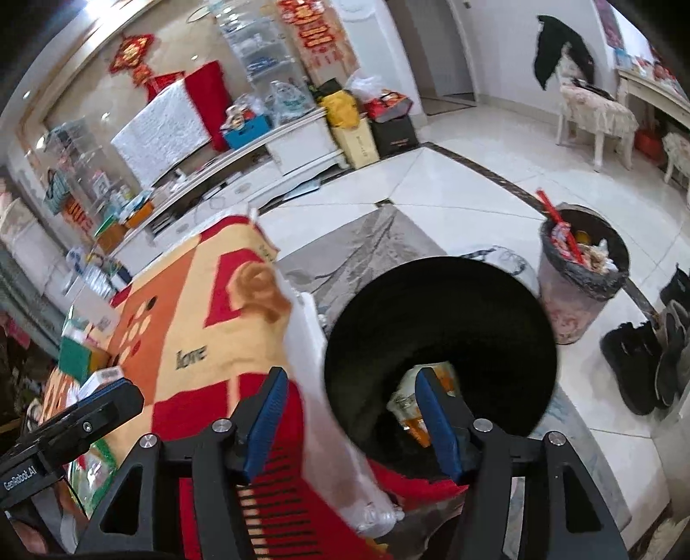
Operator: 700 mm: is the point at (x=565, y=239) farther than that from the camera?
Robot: no
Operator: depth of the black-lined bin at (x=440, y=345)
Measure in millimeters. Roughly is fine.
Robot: 306
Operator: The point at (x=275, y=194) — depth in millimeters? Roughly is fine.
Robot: 1652
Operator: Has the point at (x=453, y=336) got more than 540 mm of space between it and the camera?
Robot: no
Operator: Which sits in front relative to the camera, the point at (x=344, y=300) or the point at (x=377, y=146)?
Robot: point at (x=344, y=300)
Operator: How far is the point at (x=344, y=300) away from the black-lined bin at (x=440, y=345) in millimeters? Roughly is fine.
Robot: 630
